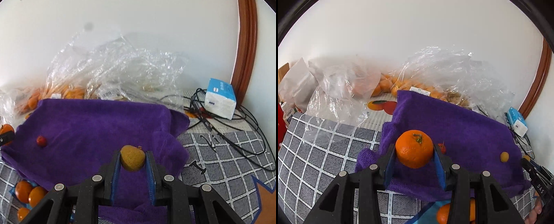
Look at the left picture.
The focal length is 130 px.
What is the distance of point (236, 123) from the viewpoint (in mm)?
261

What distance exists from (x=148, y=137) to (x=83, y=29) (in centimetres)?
36.9

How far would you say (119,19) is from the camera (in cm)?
29.4

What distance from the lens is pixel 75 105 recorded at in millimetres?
278

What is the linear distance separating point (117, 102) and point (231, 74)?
0.451 meters

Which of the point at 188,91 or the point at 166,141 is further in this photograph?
the point at 188,91

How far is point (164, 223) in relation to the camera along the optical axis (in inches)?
3.46

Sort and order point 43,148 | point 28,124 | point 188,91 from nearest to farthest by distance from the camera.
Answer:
1. point 43,148
2. point 28,124
3. point 188,91

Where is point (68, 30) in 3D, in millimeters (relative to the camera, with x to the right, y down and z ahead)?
(-220, -272, 294)

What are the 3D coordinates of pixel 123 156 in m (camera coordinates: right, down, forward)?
(-0.013, 0.041, 0.110)

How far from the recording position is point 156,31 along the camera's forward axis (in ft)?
1.040

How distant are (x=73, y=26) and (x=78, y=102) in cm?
25.9

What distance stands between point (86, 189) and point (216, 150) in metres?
0.231

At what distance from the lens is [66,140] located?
21.6 centimetres

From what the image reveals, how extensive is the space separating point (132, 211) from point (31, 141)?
0.268 metres

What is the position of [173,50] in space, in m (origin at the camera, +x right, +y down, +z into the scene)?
(0.112, -0.196, 0.350)

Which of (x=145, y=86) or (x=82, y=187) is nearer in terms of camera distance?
(x=82, y=187)

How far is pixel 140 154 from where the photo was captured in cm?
11.2

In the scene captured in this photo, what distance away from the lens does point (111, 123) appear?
25.6 cm

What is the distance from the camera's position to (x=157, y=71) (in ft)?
1.019

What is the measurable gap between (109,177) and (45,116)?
0.980 ft

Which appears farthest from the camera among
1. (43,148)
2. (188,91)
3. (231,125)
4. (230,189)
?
(188,91)

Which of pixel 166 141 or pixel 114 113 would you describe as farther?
pixel 114 113
